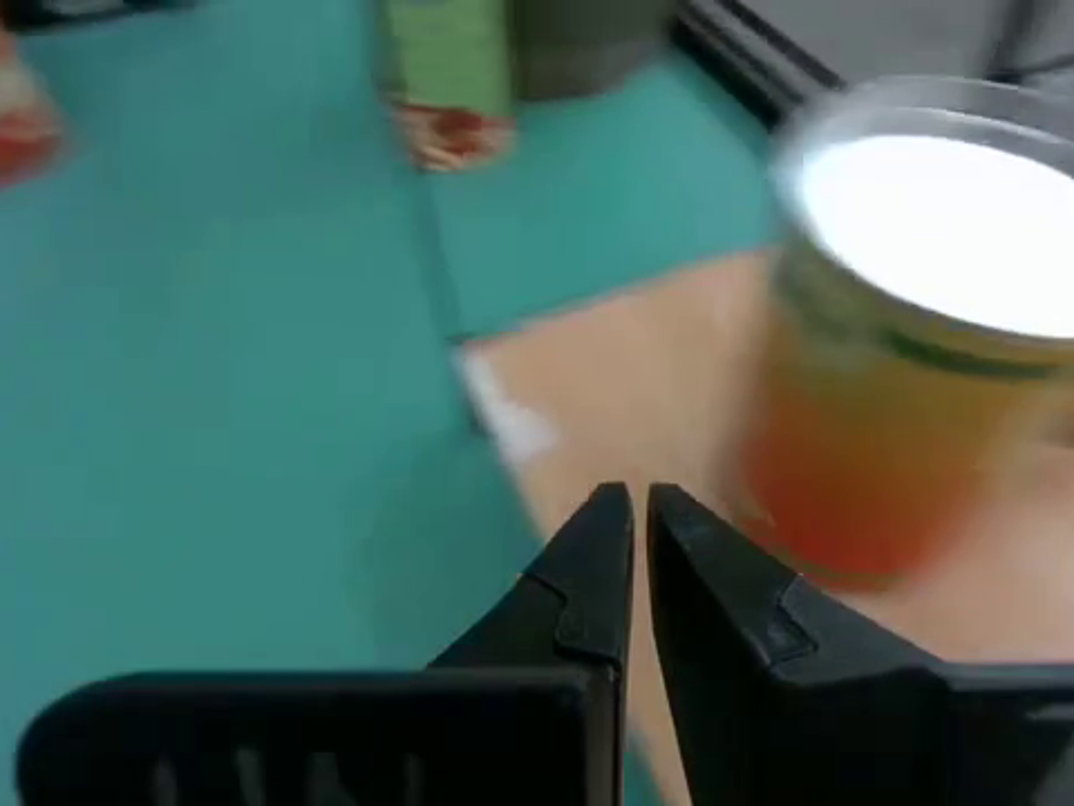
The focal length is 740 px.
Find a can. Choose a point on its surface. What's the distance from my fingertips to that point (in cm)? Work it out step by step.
Where the fingertips would meet: pixel (657, 527), depth ≈ 10.9 cm
Can: pixel (978, 272), depth ≈ 12.3 cm
Forward = object depth - fingertip depth = 12.3 - 10.9 = 1.4 cm
Right of the fingertips ≈ 5.6 cm
Down from the fingertips ≈ -4.0 cm
Distance = √(forward² + right² + down²) = √(1.4² + 5.6² + (-4.0)²) = 7.0 cm
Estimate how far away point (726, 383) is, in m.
0.227
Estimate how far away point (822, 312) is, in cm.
13.1
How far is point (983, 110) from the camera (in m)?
0.149
